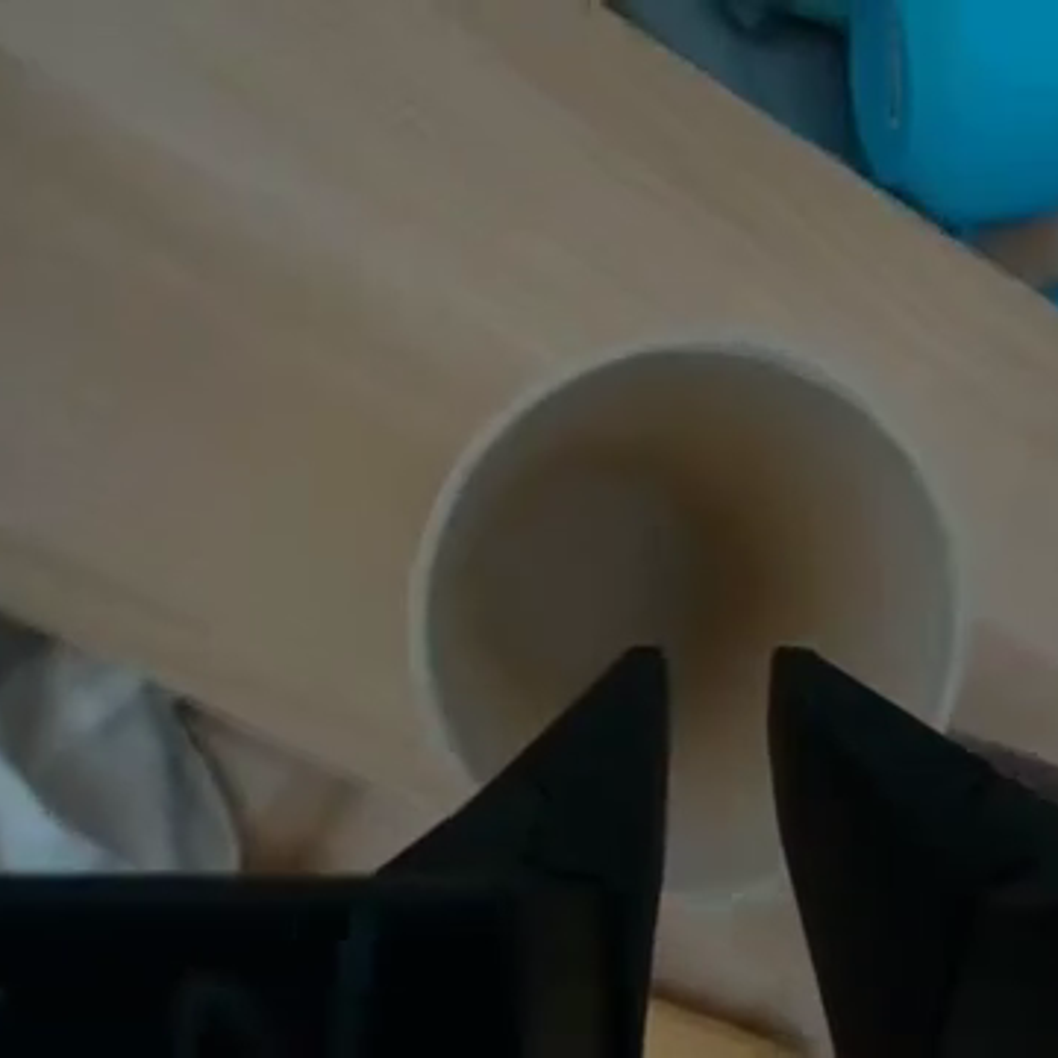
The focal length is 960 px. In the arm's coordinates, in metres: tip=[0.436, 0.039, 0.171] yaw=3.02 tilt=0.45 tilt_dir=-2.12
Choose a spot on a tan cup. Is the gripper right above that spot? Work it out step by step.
Tan cup: at (695, 601)
Where the gripper would land: (583, 644)
Error right in the picture ≈ 0.018 m
Error up in the picture ≈ 0.011 m
Picture right, in the arm's axes = (cos(yaw), sin(yaw)) = (cos(3.02), sin(3.02)) = (-0.993, 0.121)
Picture up, in the arm's axes = (-sin(yaw), cos(yaw)) = (-0.121, -0.993)
Move = error right · picture right + error up · picture up = 0.018 · (-0.993, 0.121) + 0.011 · (-0.121, -0.993) = (-0.019, -0.009) m
New position = tip + move = (0.436, 0.039) + (-0.019, -0.009) = (0.417, 0.030) m
Distance to move = √((-0.019)² + (-0.009)²) = 0.021 m
Lined up (within 0.02 m)? 0.021 ≥ 0.02, so no
